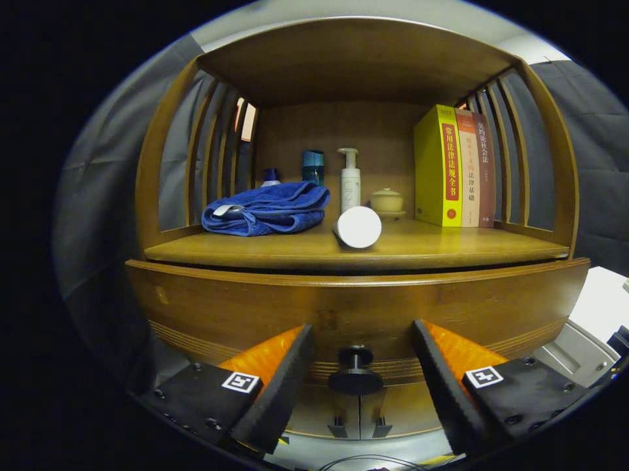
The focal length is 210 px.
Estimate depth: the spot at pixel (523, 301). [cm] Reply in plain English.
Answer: From the viewpoint of this photo, the spot at pixel (523, 301) is 11.3cm away.
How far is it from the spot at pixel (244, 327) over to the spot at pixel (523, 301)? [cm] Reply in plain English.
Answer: The distance separating the spot at pixel (244, 327) and the spot at pixel (523, 301) is roughly 24.9cm.
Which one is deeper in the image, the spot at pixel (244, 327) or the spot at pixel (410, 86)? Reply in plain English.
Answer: In terms of distance to the camera, between the spot at pixel (410, 86) and the spot at pixel (244, 327) the larger belongs to the spot at pixel (410, 86).
